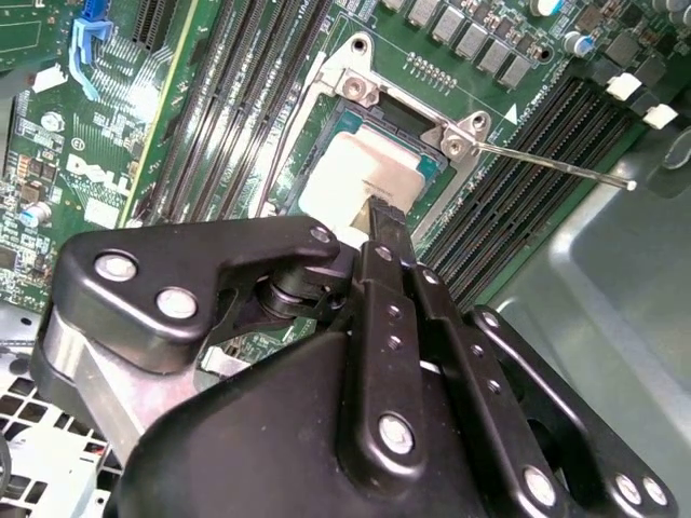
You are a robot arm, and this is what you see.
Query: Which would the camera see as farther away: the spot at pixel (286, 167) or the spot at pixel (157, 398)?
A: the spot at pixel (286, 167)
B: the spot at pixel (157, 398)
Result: A: the spot at pixel (286, 167)
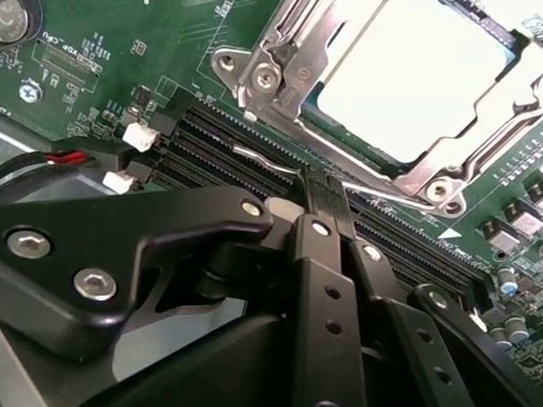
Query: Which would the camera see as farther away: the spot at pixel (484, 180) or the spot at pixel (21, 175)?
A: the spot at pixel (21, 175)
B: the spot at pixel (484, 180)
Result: B: the spot at pixel (484, 180)
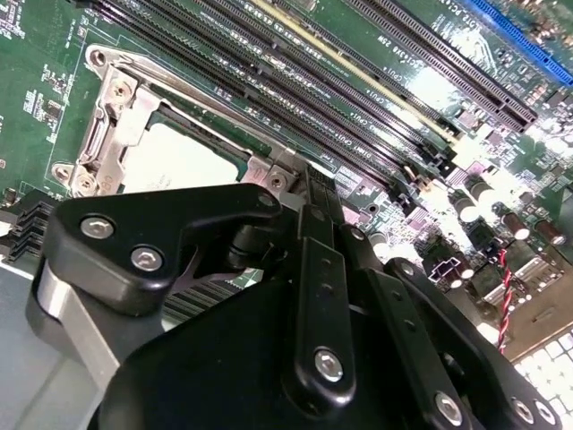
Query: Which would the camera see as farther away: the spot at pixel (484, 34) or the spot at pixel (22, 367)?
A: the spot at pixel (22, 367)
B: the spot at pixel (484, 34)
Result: A: the spot at pixel (22, 367)
